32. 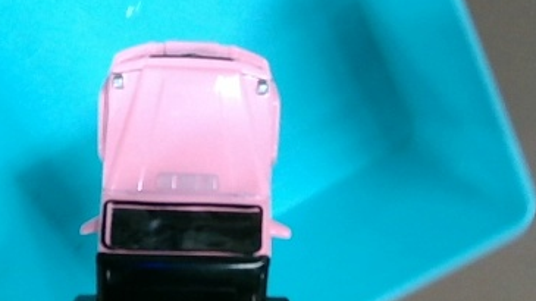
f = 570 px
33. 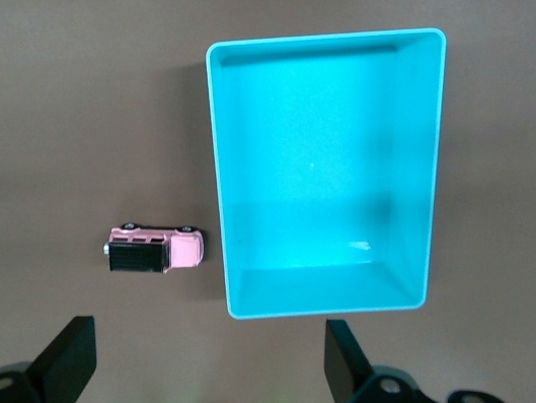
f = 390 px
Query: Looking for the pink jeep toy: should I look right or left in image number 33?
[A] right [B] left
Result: [B]
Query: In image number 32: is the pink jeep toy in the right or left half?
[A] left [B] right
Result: [A]
